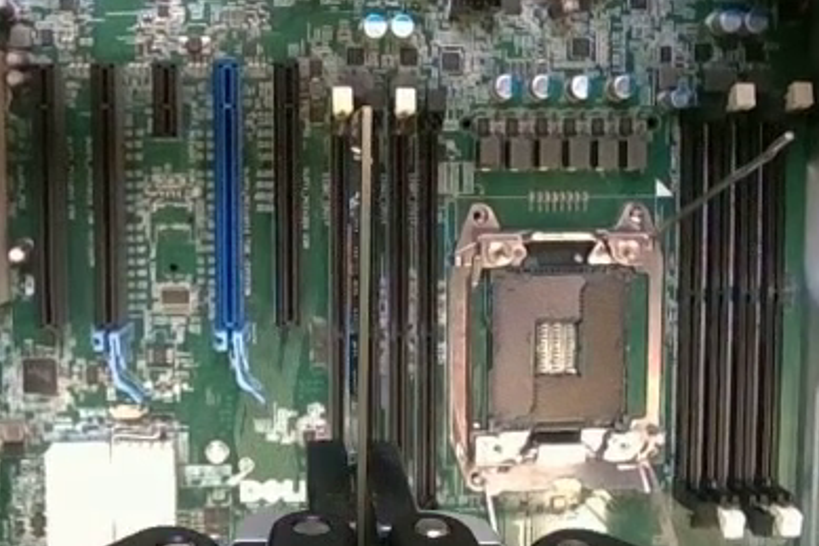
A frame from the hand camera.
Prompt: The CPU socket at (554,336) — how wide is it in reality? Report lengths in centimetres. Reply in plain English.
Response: In reality, the CPU socket at (554,336) is 7.7 cm wide.

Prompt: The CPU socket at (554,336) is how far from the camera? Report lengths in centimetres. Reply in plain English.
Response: The CPU socket at (554,336) lies at roughly 29.3 cm from the camera.

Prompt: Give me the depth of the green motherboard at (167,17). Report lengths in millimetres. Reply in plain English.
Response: The estimated depth of the green motherboard at (167,17) from the camera is 284 mm.

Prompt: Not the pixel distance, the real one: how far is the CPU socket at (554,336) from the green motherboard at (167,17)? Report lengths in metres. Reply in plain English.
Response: A string stretched from the CPU socket at (554,336) to the green motherboard at (167,17) would measure 0.175 m.

